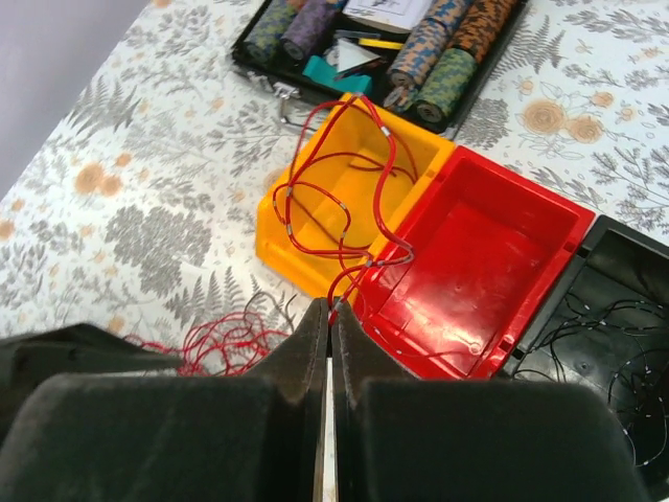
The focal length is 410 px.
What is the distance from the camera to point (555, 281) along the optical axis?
302 mm

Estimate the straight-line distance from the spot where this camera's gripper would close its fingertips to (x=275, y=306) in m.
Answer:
0.289

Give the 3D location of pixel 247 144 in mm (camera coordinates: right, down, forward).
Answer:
(-107, -135, 500)

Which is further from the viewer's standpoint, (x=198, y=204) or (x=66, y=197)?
(x=66, y=197)

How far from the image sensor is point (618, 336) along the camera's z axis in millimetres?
343

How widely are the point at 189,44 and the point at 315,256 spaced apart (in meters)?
0.384

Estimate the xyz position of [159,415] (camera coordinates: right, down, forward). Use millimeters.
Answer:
(-14, 13, 32)

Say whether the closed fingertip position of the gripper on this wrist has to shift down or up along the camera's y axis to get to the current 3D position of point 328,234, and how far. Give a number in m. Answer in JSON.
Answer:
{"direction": "up", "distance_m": 0.041}

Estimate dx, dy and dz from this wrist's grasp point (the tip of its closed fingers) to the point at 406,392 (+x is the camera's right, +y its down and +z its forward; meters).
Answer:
(0.007, -0.008, -0.116)

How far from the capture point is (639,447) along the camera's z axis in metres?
0.294

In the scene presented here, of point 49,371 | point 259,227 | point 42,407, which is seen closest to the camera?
point 42,407

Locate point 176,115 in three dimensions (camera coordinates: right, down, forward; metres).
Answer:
(-0.212, -0.187, 0.544)

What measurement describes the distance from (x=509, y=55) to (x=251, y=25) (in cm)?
31.0

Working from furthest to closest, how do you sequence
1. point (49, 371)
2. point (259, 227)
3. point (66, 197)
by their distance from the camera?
point (66, 197) → point (259, 227) → point (49, 371)

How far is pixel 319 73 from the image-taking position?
0.461 metres

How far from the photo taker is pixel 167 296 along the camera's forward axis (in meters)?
0.466

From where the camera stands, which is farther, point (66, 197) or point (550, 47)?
point (66, 197)

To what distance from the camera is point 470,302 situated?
0.382 m

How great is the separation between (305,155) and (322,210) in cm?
7.9

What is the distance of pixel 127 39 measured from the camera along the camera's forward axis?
24.22 inches

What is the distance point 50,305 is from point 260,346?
28.9 cm

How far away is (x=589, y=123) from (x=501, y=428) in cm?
46.9

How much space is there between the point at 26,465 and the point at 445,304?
0.380 m

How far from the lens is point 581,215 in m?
0.307

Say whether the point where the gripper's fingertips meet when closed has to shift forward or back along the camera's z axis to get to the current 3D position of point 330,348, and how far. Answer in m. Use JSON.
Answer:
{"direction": "back", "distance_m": 0.049}

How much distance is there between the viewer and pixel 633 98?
1.323 ft

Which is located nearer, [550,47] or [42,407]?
[42,407]
